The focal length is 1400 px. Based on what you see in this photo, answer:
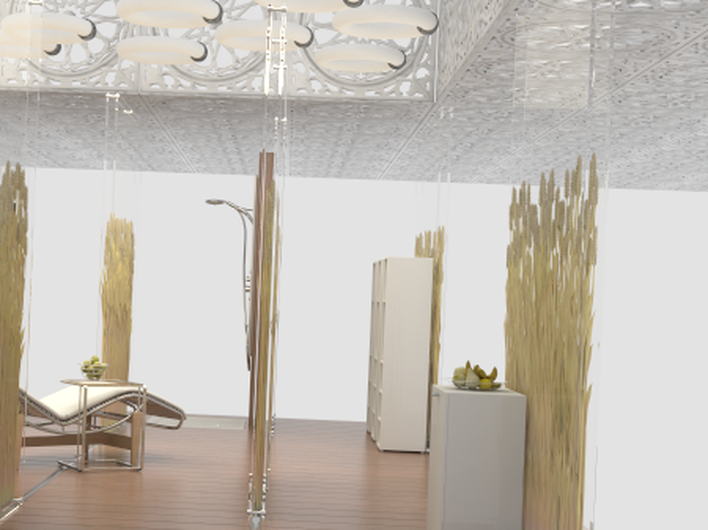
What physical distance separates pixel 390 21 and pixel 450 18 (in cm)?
165

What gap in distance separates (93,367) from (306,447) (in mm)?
2418

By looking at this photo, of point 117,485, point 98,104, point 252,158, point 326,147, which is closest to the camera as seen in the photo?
point 117,485

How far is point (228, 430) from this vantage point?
11.7 metres

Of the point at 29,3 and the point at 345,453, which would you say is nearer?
the point at 29,3

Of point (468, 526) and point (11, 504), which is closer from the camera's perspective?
point (468, 526)

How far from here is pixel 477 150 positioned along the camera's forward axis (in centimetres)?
1507

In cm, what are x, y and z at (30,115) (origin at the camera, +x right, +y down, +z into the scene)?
(-161, -75, 688)

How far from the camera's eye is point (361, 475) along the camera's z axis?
902 cm

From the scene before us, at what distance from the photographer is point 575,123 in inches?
220

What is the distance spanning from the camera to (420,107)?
474 inches

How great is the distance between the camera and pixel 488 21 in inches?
343

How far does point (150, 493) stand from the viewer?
7.72 metres

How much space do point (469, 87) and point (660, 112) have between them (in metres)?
1.96

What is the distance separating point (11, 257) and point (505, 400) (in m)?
2.40

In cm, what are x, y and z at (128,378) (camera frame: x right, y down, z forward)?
(-191, 96, 1168)

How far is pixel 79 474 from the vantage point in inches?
329

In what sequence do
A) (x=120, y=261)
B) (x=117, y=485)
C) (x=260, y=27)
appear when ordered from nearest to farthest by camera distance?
(x=117, y=485) → (x=260, y=27) → (x=120, y=261)

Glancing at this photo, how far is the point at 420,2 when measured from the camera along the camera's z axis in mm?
11779

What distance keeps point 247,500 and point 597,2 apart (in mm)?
3432

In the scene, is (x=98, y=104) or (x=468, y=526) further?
(x=98, y=104)

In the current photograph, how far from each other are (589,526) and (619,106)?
6.77 meters

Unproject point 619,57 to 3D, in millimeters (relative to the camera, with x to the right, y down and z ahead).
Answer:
(1723, -1357, 9395)
